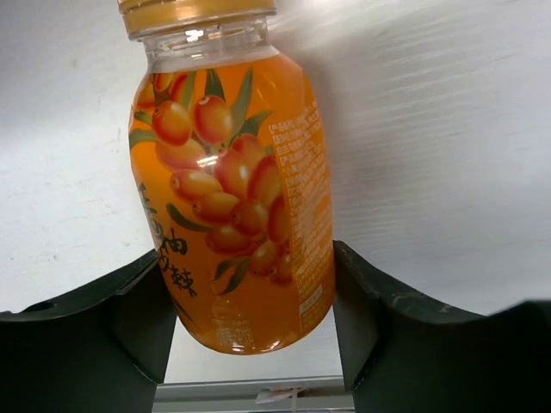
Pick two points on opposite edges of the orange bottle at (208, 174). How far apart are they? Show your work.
Real size: about 5.6 cm
Endpoints: (136, 180), (328, 166)
Size in pixels = sqrt((328 - 136)^2 + (180 - 166)^2) = 193 px
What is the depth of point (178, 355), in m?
0.245
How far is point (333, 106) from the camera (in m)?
0.139
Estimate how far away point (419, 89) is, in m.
0.130
